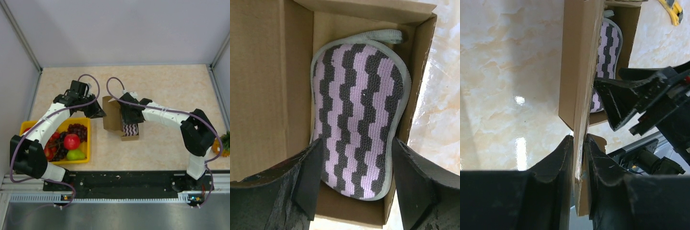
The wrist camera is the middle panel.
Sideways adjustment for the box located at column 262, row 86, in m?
Around 0.064 m to the left.

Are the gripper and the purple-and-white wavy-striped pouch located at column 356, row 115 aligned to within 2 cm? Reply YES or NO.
YES

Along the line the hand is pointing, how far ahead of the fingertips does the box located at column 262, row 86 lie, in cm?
1.6 cm in the pointing direction.

